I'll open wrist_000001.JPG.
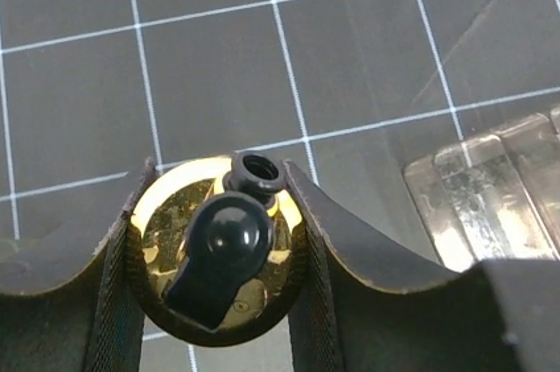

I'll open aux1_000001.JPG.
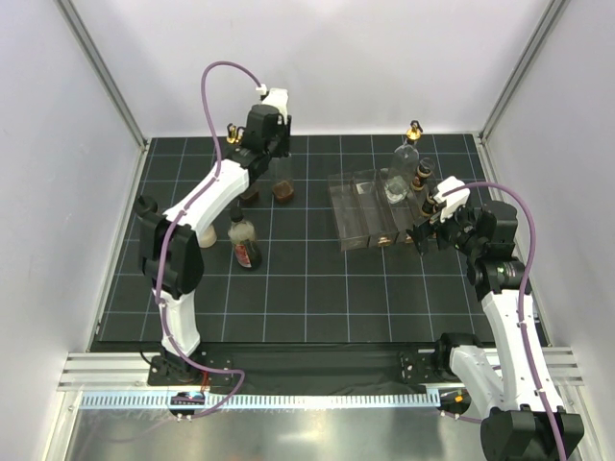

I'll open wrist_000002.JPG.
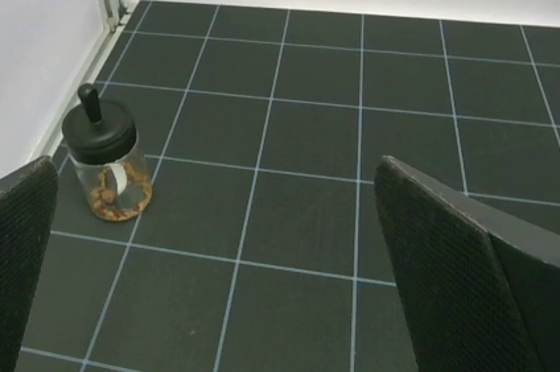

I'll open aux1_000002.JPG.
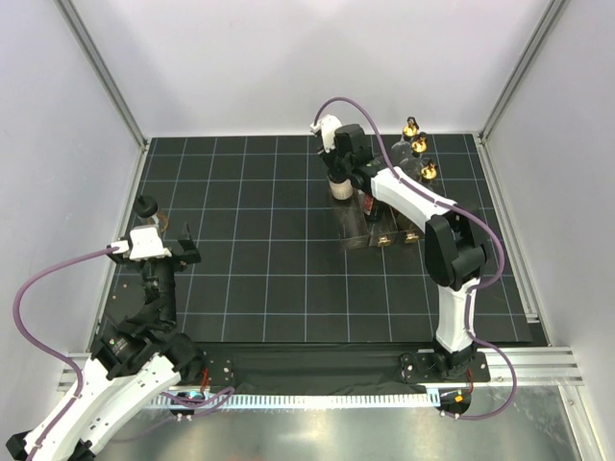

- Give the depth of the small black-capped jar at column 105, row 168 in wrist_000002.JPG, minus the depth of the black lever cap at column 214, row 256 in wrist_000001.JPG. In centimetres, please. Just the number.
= 36.5
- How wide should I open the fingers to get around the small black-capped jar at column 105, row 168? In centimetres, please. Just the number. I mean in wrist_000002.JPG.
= 6.0
